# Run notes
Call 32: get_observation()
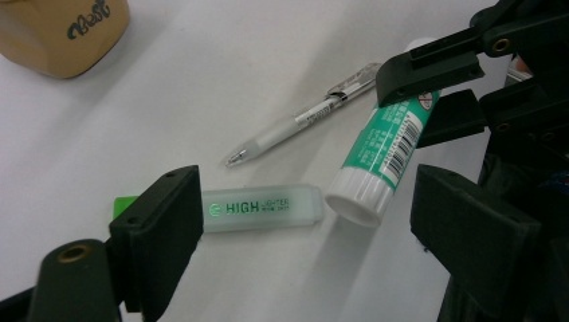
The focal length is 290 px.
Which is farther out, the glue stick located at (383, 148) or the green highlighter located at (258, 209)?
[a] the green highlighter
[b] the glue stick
[a]
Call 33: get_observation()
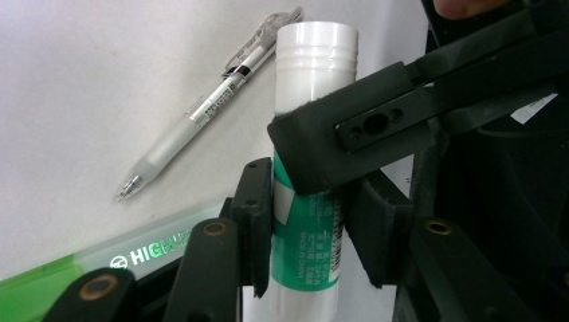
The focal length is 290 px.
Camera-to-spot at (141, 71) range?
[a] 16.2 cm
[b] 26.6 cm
[a]
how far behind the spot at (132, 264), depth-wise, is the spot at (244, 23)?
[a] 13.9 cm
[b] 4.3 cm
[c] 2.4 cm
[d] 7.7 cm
[b]
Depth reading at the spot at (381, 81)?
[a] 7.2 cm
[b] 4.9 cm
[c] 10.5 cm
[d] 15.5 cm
[a]
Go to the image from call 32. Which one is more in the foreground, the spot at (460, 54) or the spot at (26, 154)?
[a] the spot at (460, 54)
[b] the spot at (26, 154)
[a]
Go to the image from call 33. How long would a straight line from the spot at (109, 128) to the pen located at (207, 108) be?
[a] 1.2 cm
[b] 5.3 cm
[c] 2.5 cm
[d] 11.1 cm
[b]
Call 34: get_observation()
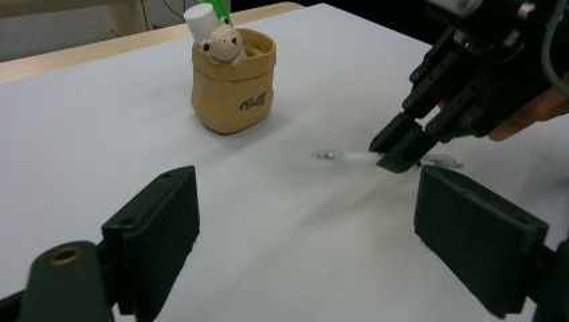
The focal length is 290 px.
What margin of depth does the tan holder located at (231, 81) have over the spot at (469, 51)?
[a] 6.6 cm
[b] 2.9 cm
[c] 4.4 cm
[a]
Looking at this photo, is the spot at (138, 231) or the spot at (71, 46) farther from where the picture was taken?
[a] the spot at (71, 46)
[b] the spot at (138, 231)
[a]
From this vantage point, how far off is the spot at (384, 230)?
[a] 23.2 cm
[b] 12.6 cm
[a]
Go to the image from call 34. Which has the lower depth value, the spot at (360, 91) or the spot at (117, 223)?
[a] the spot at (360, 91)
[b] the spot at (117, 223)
[b]
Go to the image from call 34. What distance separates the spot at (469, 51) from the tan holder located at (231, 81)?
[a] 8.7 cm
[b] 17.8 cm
[b]
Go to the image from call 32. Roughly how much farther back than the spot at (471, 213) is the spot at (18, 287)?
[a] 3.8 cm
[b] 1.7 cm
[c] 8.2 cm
[c]
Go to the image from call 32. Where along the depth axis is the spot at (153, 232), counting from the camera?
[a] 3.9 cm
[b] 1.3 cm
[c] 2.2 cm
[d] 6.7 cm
[d]
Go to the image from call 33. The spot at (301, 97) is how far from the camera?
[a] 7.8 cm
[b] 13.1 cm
[a]
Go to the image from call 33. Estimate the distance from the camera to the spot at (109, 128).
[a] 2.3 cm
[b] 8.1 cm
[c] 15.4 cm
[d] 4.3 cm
[c]
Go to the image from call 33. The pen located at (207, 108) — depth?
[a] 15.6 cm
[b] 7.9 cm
[a]
